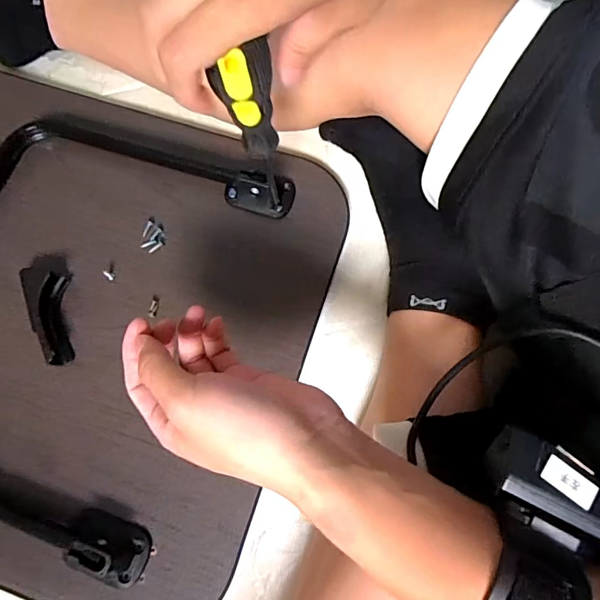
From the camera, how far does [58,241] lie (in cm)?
39.2

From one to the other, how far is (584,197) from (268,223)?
0.236 m

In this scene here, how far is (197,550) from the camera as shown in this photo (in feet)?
1.076

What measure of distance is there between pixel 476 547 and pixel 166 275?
0.969ft

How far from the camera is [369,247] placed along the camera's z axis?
404 millimetres

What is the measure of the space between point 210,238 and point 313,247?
0.295 feet

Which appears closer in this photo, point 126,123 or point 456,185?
point 456,185

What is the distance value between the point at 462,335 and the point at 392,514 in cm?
16.5

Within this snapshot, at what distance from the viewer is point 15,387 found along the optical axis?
361 mm

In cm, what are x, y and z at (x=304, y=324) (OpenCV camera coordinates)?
(0.4, 2.0, 37.6)

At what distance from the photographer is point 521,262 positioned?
314 millimetres

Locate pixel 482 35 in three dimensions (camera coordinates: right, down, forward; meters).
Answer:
(0.118, -0.171, 0.293)

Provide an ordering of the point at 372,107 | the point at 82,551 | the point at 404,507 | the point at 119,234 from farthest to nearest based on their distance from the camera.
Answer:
the point at 119,234 > the point at 372,107 > the point at 82,551 > the point at 404,507

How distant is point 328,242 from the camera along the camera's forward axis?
39.5cm

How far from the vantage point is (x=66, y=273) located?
0.384m

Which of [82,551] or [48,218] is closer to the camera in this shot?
[82,551]

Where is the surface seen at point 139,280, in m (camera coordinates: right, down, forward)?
(-0.136, -0.017, 0.386)

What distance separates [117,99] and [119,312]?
223mm

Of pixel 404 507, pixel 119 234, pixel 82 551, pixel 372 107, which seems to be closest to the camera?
pixel 404 507

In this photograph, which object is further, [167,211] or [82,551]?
[167,211]

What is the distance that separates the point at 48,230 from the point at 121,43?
0.624 ft

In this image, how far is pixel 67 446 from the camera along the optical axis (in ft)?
1.146

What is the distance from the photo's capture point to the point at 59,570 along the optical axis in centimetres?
31.2
